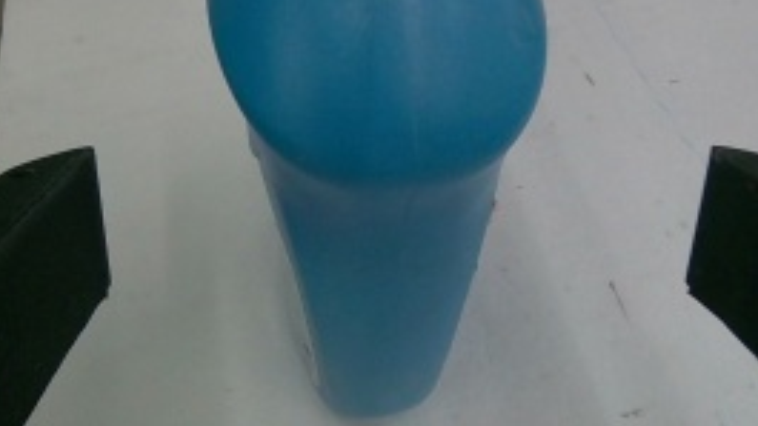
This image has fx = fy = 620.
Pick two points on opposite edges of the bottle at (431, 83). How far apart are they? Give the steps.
True size ≈ 4.2 cm
Endpoints: (246, 116), (542, 64)
Size in pixels = √((542 − 246)² + (116 − 64)²) = 301 px
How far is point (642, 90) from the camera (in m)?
0.288
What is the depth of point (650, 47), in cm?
30.3
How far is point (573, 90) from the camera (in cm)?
28.8
